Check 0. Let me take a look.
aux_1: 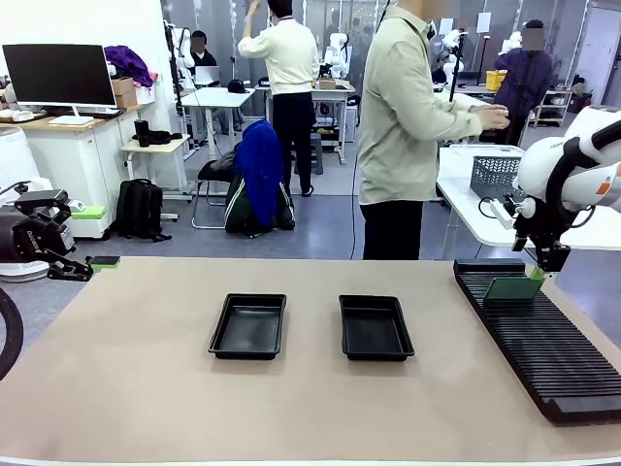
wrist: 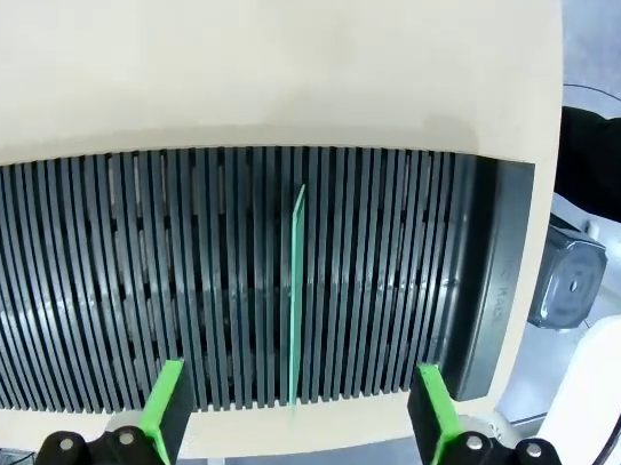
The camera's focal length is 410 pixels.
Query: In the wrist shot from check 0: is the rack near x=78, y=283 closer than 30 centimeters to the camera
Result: yes
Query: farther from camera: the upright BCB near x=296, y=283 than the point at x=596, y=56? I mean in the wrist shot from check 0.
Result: no
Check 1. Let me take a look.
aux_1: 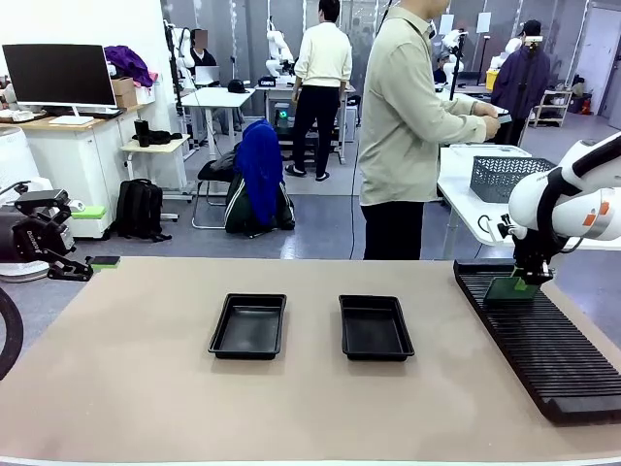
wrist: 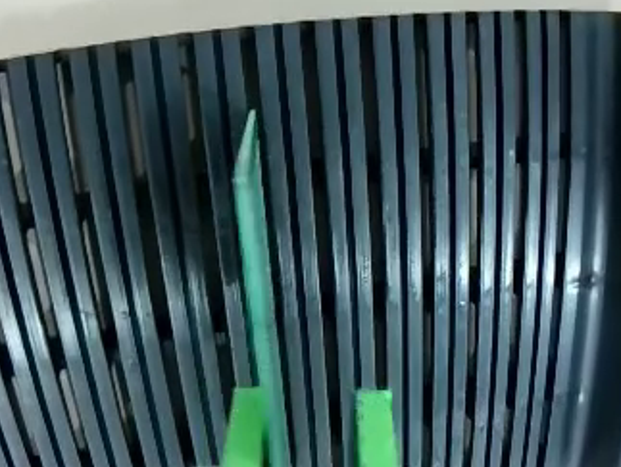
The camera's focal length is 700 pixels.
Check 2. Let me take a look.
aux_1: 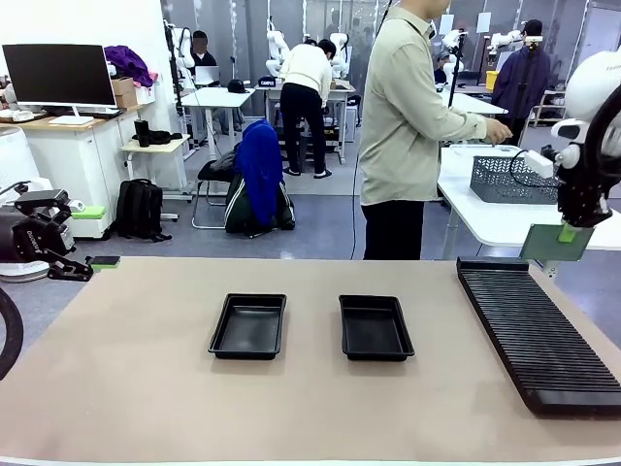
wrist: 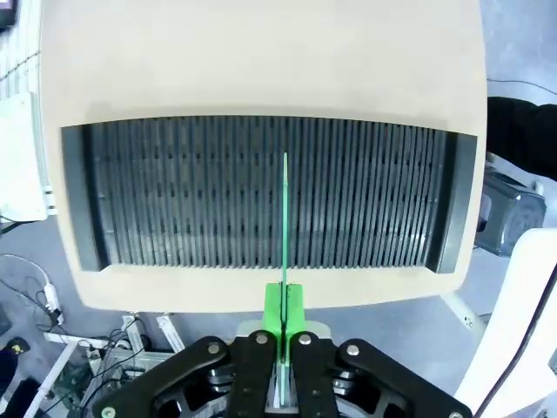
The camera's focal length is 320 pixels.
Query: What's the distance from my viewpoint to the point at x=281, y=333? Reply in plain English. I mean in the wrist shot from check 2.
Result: The depth is 12.0 centimeters.
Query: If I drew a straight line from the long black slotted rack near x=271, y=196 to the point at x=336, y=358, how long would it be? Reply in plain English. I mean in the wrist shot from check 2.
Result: ~26.4 centimeters
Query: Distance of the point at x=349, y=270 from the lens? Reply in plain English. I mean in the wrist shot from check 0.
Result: 26.0 centimeters.
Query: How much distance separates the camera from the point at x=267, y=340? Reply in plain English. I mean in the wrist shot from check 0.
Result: Looks like 25.7 centimeters.
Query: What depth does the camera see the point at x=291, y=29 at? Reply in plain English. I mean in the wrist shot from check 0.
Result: 23.0 centimeters from the camera.
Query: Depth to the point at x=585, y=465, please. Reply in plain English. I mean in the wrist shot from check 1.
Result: 24.1 centimeters.
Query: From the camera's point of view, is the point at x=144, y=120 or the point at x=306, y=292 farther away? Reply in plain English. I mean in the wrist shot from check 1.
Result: It would be the point at x=306, y=292.
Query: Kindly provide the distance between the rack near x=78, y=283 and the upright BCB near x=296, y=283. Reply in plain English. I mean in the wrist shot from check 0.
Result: Best guess: 13.7 centimeters.
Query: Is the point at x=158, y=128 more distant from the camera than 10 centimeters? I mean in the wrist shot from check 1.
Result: yes
